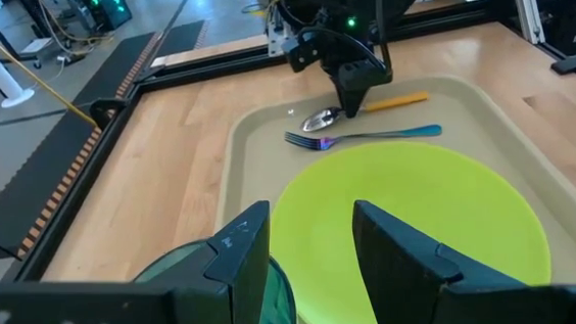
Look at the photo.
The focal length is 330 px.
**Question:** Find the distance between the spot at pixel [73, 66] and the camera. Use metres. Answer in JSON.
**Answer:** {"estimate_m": 3.457}

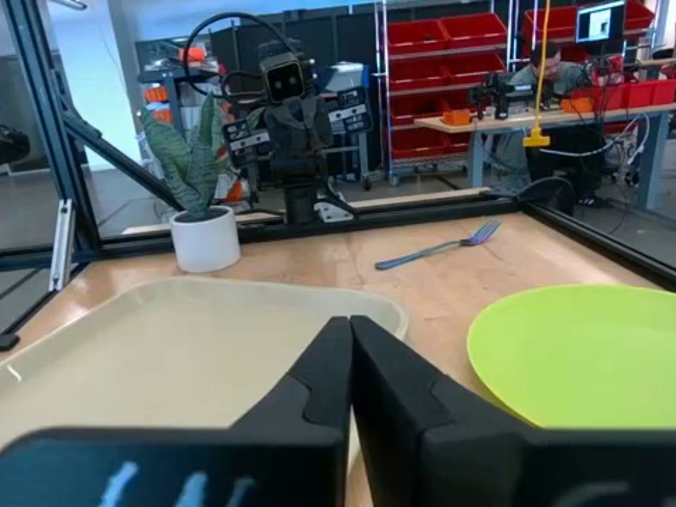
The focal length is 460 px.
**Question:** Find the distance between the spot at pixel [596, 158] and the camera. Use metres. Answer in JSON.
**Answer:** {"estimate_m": 2.939}

